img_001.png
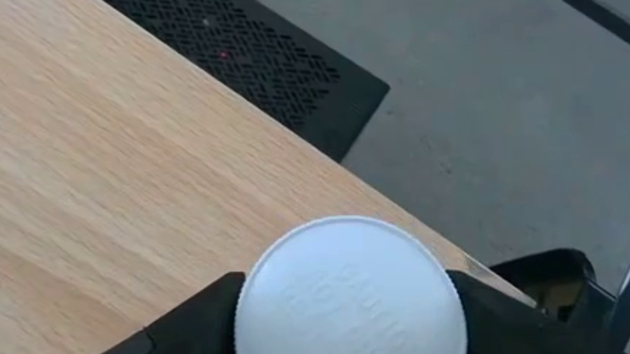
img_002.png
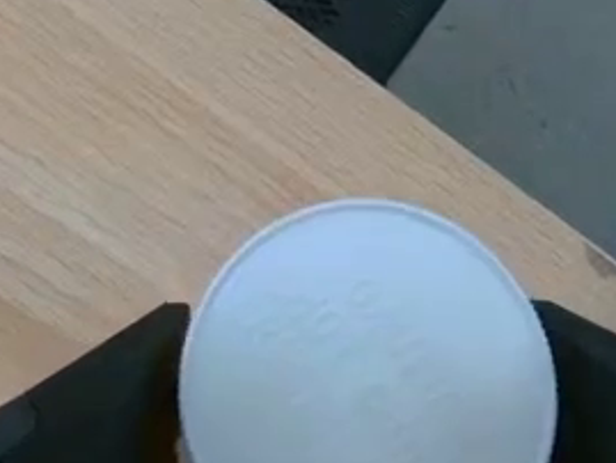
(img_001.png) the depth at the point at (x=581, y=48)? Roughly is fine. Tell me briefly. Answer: Somewhere near 1.46 m.
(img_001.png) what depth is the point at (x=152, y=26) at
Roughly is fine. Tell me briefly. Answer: About 0.63 m from the camera.
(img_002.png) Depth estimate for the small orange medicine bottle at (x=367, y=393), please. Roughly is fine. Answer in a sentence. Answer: It's roughly 0.08 m from the lens.
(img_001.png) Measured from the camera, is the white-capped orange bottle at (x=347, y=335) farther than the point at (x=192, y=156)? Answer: no
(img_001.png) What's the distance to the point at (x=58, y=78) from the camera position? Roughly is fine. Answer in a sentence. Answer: The point at (x=58, y=78) sits about 0.16 m away.
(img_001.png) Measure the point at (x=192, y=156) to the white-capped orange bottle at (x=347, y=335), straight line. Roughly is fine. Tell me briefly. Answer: Around 0.10 m.
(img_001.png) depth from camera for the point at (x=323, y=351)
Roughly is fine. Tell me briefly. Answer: 0.08 m.
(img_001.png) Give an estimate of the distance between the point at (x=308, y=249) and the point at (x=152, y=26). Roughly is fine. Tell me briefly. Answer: ~0.63 m
